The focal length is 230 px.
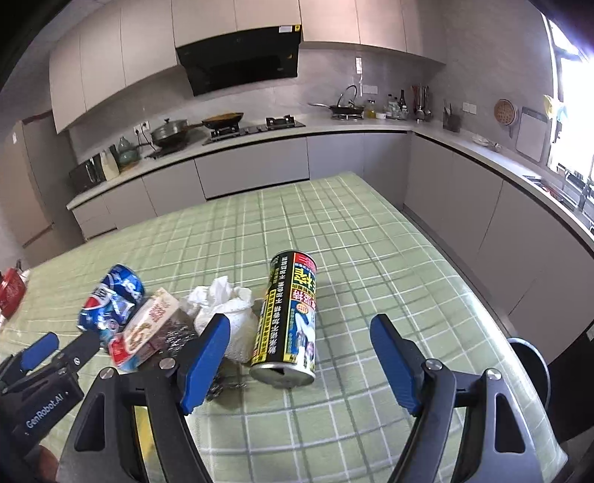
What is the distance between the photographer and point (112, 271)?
0.219 m

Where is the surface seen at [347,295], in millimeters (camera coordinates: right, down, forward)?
(56, 58, 242)

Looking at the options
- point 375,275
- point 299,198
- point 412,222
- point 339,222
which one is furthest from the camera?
point 412,222

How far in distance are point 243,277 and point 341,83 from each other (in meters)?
2.022

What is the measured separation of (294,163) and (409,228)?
126.8cm

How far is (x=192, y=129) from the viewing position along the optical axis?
1.596m

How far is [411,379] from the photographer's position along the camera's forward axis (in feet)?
0.197

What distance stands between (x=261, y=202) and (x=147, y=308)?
289 mm

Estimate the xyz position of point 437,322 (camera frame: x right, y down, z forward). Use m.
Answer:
(0.148, 0.082, 0.197)

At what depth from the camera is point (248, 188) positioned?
59.83 inches

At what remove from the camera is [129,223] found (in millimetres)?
1441

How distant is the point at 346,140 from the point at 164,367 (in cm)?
162.3

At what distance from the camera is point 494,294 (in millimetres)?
976

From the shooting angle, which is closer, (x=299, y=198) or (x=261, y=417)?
(x=261, y=417)

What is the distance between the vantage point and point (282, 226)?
1.191 ft

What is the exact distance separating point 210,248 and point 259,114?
68.63 inches

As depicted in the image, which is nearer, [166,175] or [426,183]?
[166,175]

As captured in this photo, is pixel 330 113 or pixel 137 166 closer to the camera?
pixel 137 166

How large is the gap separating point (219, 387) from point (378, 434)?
13.9cm

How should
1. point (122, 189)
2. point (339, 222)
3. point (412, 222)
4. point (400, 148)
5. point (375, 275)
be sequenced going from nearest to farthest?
point (375, 275), point (339, 222), point (122, 189), point (400, 148), point (412, 222)

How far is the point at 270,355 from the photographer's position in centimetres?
14.7

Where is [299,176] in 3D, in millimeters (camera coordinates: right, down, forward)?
(15, -447, 1546)

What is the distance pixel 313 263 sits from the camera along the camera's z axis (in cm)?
23.2
